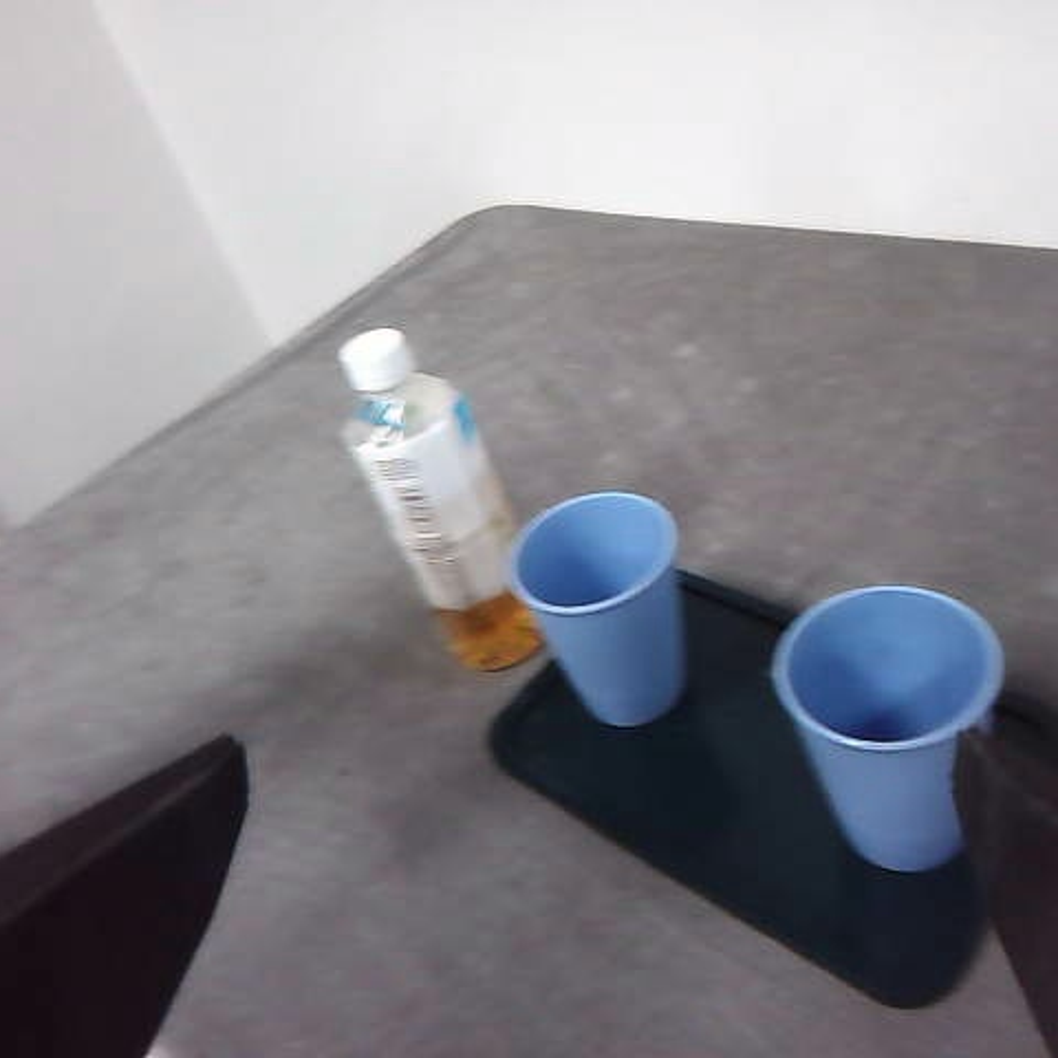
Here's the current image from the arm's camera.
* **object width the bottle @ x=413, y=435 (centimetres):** 6.1
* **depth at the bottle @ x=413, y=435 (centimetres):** 48.4
